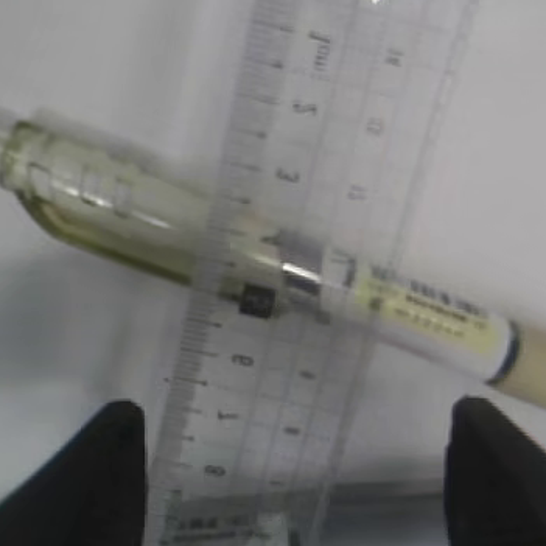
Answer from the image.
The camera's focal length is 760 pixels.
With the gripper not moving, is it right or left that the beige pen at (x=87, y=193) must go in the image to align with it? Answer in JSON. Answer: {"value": "right"}
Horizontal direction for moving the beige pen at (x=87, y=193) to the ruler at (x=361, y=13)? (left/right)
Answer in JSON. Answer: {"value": "right"}
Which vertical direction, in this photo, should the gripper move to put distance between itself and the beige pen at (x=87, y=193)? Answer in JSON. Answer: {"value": "down"}
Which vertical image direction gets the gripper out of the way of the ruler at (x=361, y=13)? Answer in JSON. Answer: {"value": "down"}
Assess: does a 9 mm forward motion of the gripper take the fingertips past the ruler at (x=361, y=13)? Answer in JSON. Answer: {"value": false}
